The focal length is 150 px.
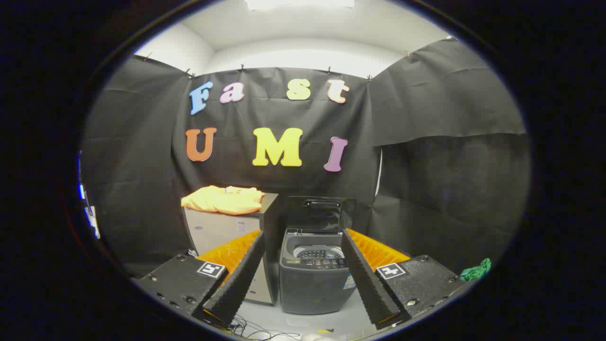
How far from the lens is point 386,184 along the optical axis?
1.031 meters

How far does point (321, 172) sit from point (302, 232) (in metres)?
0.551

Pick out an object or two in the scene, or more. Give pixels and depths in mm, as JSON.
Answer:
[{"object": "orange clothes", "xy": [223, 199], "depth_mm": 512}, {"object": "small dark grey washing machine", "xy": [315, 277], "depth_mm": 444}]

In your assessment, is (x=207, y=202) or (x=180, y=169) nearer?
(x=207, y=202)

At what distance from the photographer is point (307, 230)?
749 millimetres

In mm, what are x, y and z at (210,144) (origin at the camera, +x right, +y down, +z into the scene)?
(-756, -258, 1002)

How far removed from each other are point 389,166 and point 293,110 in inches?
33.65

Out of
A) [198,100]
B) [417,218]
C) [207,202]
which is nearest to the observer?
[207,202]

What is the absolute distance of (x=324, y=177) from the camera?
1149 mm

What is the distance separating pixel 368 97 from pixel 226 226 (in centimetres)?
137.4

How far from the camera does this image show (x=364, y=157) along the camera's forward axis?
1.111 metres

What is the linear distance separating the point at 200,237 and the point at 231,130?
87.7cm

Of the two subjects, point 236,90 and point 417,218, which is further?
point 236,90

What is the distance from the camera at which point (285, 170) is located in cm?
109.8

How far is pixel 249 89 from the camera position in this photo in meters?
0.967

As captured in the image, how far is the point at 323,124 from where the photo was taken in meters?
1.086

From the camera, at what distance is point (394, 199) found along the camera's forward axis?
0.930 metres

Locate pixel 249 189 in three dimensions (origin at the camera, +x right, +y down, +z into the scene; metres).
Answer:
(-0.289, 0.097, 0.725)
